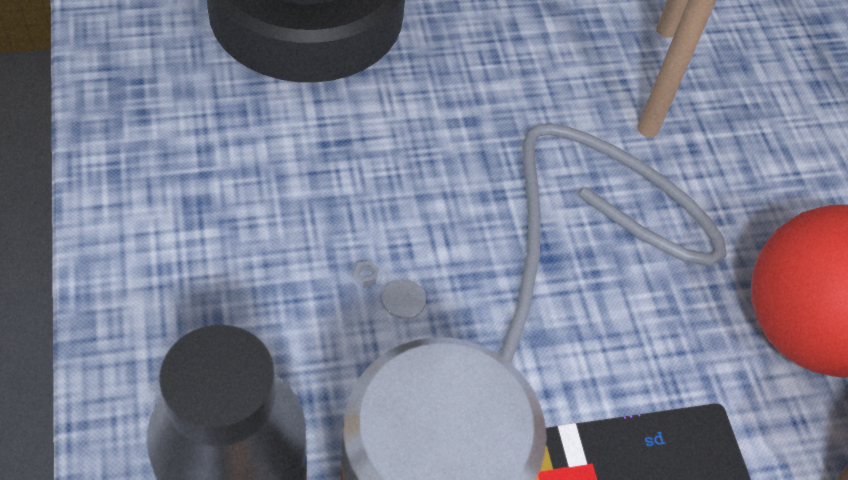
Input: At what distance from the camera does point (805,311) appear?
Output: Roughly 400 mm from the viewpoint.
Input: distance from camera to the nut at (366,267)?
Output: I'd estimate 446 mm.
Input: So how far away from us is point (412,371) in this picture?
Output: That's 275 mm.
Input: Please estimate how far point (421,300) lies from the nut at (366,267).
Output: Just about 28 mm.
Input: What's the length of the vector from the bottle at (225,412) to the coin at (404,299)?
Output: approx 175 mm
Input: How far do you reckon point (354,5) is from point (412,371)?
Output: Approximately 256 mm.
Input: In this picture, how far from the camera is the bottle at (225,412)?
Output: It's about 271 mm away.
